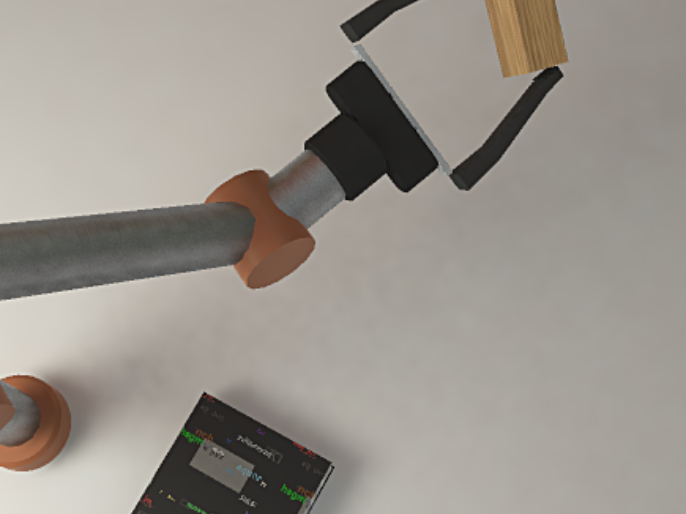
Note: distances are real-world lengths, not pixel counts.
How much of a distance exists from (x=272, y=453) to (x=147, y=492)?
4.46 inches

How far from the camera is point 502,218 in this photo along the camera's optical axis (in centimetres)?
98.6

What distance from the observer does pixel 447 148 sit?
1.014 meters

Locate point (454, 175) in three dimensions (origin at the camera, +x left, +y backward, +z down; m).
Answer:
(-0.091, -0.845, -0.066)

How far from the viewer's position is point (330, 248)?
3.245ft

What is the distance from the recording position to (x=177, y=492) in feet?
2.929

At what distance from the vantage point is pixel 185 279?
98.9cm

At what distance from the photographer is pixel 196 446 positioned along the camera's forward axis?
90.5cm

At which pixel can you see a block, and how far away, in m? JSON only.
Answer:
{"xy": [522, 11], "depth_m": 0.820}

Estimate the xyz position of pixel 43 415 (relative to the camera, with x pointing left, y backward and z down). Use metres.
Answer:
(0.267, -0.919, 0.141)

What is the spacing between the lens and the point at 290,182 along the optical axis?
0.796 meters

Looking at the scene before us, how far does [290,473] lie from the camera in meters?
0.891
